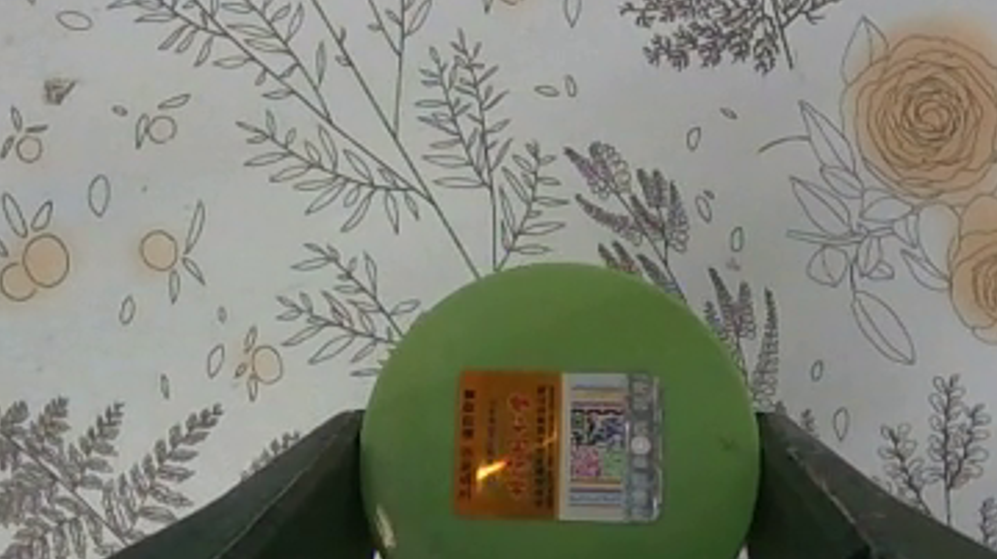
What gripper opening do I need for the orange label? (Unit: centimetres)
1.3 cm
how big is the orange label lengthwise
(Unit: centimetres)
1.8 cm
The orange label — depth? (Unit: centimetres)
13.4 cm
